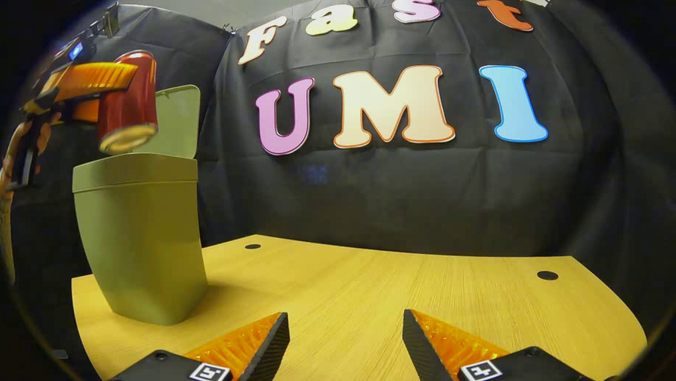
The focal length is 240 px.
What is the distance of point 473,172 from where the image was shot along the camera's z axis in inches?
21.06

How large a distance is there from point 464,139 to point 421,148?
0.124 m

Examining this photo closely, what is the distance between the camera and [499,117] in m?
0.484

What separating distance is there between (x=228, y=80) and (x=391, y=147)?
0.970m

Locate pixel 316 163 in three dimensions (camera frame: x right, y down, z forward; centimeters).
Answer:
(-7.2, -10.3, 77.3)

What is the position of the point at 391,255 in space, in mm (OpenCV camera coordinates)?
(153, 206, 625)

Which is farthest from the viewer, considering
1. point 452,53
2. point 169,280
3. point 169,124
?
point 452,53

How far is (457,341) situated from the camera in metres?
0.082

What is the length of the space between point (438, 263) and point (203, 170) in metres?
1.056

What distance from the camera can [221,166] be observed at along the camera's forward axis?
100.0 cm

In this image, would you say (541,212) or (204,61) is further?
(204,61)

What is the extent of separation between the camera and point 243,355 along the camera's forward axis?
0.078 metres

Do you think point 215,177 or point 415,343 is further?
point 215,177

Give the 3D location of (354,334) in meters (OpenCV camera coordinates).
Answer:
(0.021, 0.223, 0.263)

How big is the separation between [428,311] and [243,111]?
1079 millimetres

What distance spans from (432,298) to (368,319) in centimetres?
13.4

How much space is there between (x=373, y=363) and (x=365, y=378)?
0.028m

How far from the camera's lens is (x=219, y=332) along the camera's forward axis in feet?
0.798

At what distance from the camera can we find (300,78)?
790 mm

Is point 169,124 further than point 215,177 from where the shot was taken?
No

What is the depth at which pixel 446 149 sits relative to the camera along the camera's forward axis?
22.30 inches

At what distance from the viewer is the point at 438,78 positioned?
558 millimetres

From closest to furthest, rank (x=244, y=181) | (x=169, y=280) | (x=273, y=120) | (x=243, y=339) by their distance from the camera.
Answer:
(x=243, y=339) → (x=169, y=280) → (x=273, y=120) → (x=244, y=181)
